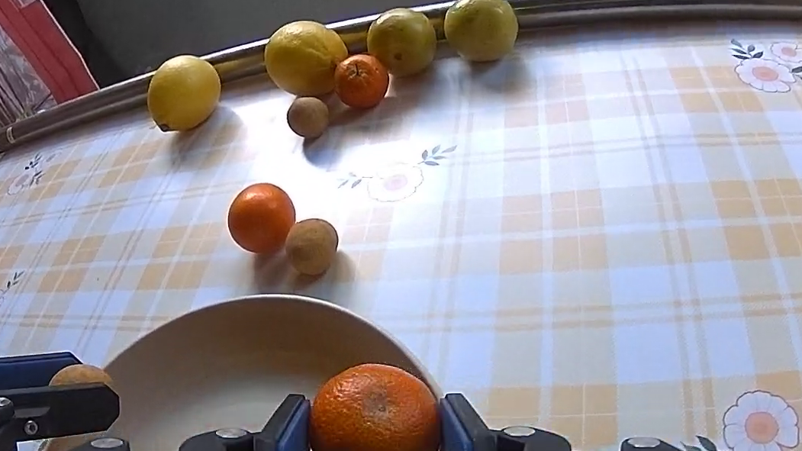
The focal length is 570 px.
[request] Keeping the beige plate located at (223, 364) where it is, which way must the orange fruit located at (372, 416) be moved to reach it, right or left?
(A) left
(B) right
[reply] (A) left
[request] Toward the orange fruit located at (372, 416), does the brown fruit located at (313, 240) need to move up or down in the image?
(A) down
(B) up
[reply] (A) down
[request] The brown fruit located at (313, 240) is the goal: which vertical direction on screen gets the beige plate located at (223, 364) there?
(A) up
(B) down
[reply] (A) up
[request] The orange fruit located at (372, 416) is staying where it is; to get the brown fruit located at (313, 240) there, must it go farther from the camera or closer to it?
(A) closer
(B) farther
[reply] (A) closer
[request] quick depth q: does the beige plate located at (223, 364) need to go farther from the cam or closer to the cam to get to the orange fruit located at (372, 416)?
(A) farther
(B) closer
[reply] (B) closer
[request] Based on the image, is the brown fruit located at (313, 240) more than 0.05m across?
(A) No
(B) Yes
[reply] (A) No
